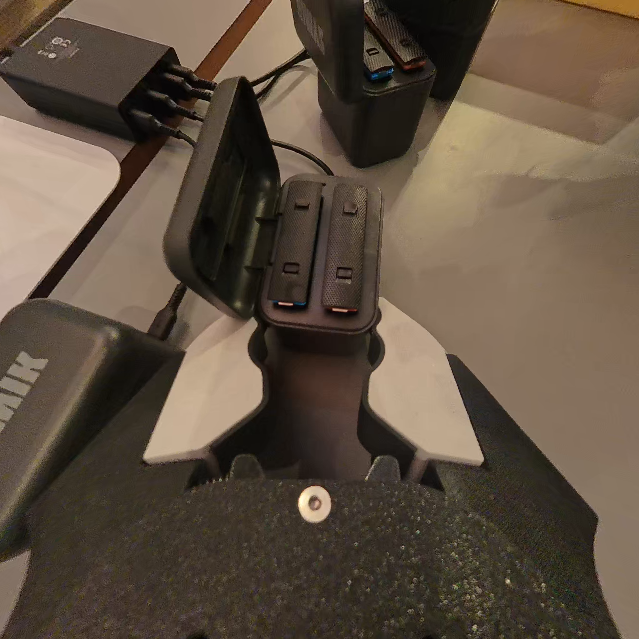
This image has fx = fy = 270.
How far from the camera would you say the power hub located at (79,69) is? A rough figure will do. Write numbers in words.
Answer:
Eighteen centimetres
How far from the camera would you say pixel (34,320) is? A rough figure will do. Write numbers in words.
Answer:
Nine centimetres
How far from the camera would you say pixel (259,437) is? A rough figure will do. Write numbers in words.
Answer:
Seven centimetres
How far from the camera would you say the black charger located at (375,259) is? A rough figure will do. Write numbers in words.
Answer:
Eleven centimetres
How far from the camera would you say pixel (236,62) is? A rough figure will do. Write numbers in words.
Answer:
Twenty-three centimetres
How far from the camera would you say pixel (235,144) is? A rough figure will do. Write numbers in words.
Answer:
Ten centimetres
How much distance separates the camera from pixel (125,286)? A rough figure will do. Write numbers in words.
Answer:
Sixteen centimetres
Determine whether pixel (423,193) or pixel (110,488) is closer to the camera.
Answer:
Pixel (110,488)
